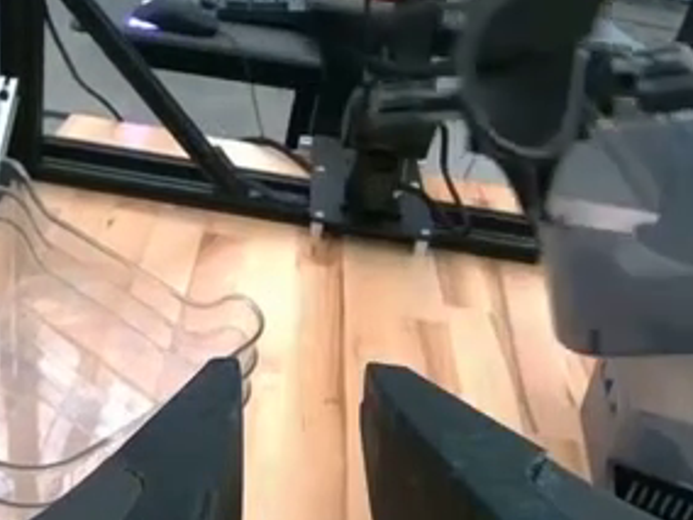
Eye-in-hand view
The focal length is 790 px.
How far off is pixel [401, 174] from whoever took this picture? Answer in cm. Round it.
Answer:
It's roughly 83 centimetres from the lens.
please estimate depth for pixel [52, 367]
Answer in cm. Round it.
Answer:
Close to 55 centimetres.
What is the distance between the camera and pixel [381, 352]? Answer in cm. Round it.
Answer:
Somewhere near 67 centimetres.
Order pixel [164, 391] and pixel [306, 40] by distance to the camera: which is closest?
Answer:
That would be pixel [164, 391].
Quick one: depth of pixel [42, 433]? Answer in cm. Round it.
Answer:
I'd say 50 centimetres.
